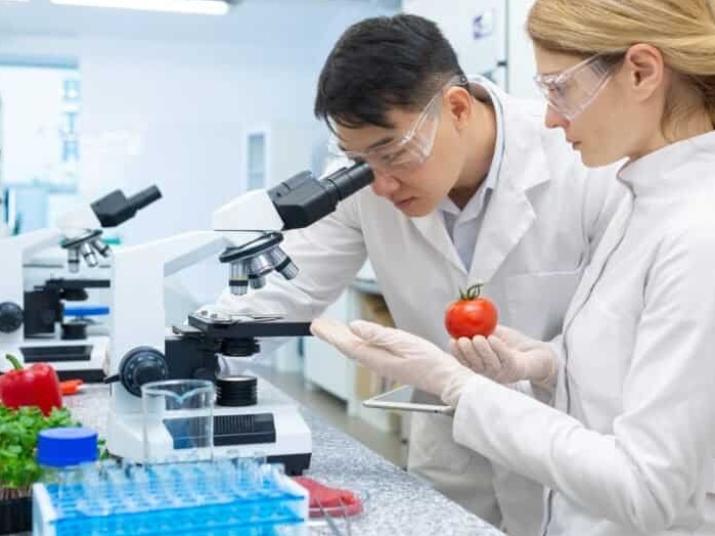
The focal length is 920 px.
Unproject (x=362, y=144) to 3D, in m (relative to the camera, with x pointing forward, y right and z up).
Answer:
(1.51, 0.01, 0.20)

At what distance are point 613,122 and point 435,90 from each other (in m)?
0.39

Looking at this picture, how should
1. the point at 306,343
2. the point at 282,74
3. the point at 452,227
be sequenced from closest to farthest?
1. the point at 452,227
2. the point at 306,343
3. the point at 282,74

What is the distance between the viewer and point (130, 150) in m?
8.61

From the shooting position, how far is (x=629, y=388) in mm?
1095

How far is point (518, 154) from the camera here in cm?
170

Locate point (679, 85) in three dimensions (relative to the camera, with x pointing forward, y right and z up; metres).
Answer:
(1.23, 0.44, 0.25)

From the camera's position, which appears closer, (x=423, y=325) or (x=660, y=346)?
(x=660, y=346)

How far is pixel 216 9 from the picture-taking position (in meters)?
7.20

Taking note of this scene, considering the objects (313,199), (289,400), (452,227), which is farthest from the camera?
(452,227)

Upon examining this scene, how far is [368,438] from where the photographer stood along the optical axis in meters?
5.23

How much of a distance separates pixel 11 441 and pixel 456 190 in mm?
957

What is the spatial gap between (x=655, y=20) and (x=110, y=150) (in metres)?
7.92

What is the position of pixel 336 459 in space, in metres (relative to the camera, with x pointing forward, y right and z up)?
(1.47, -0.03, -0.31)

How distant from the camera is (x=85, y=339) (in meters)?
2.58

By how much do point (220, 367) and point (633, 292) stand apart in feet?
2.23

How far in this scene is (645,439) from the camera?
1.06m

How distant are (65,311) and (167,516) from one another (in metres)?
2.12

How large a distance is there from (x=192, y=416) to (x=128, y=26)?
7.67 m

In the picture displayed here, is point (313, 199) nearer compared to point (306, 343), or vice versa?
point (313, 199)

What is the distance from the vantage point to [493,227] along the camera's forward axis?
1658 millimetres

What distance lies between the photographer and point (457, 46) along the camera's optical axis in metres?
4.07

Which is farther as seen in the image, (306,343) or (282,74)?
(282,74)
